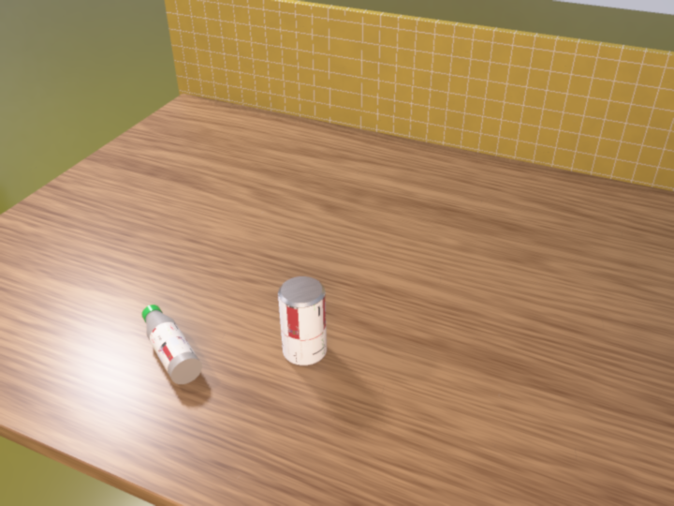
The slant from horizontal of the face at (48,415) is 0°.
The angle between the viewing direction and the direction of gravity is 53°.
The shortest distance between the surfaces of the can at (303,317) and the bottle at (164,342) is 0.120 m.
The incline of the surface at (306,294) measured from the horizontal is 0°.
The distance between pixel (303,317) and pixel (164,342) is 0.212 m.
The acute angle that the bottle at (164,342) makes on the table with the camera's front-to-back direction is 32°.
